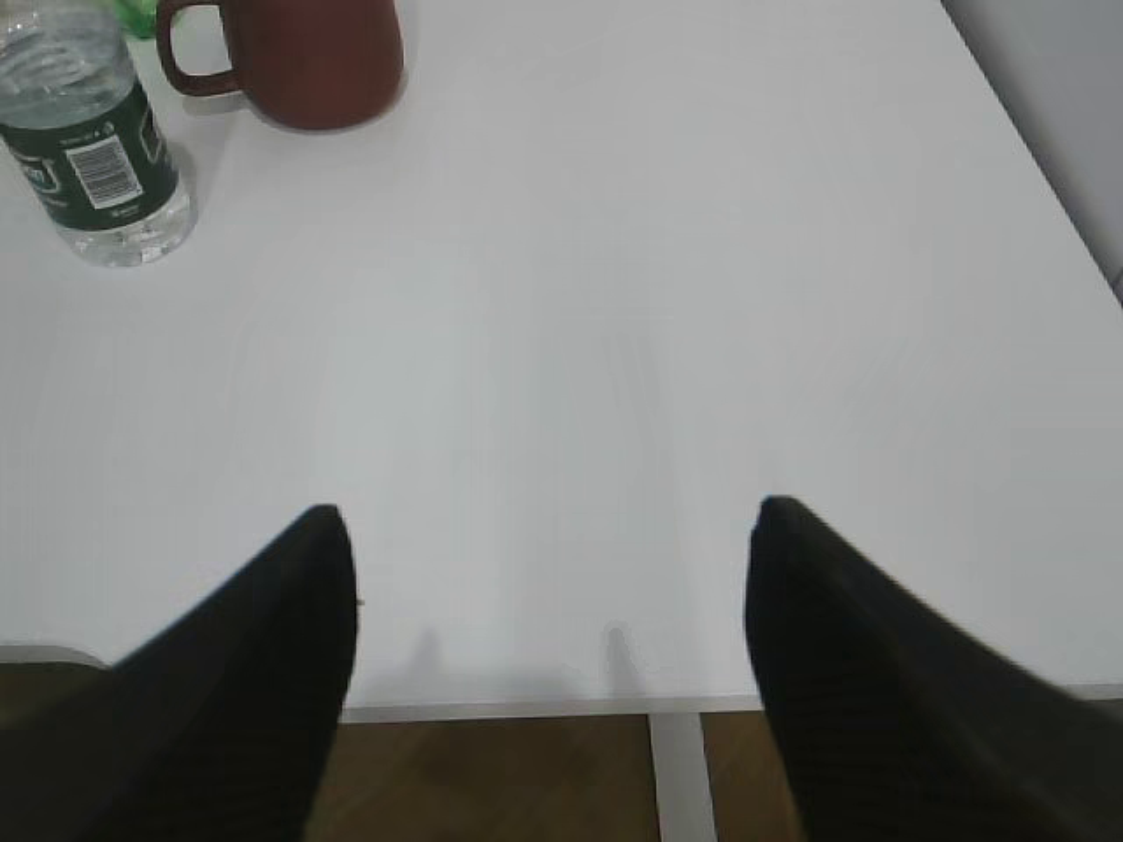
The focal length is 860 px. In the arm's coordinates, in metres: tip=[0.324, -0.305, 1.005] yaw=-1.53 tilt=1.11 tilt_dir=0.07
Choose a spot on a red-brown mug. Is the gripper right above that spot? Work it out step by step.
Red-brown mug: at (318, 62)
Spot straight below the gripper: (582, 828)
Offset right in the image ≈ -0.105 m
Offset up in the image ≈ 0.302 m
Image right, in the arm's axes = (cos(yaw), sin(yaw)) = (cos(-1.53), sin(-1.53)) = (0.041, -0.999)
Image up, in the arm's axes = (-sin(yaw), cos(yaw)) = (0.999, 0.041)
Move = offset right · image right + offset up · image up = -0.105 · (0.041, -0.999) + 0.302 · (0.999, 0.041) = (0.297, 0.117) m
Target = tip + move = (0.324, -0.305) + (0.297, 0.117) = (0.621, -0.188) m
Length of the move = √(0.297² + 0.117²) = 0.319 m
Lined up (within 0.02 m)? 0.319 ≥ 0.02, so no
